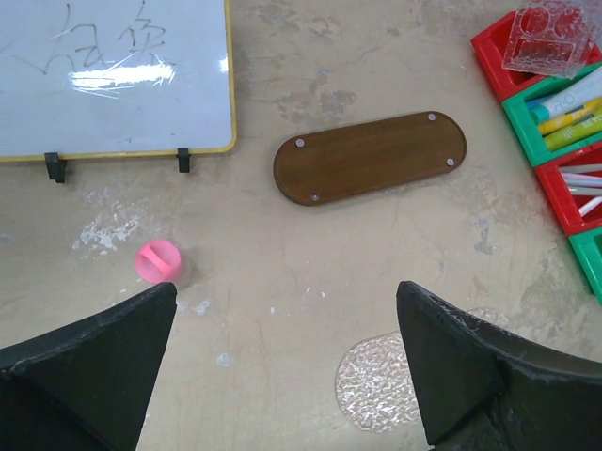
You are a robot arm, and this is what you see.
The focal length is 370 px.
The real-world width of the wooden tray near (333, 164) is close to 3.9 in.
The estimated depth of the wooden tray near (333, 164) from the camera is 19.9 in.
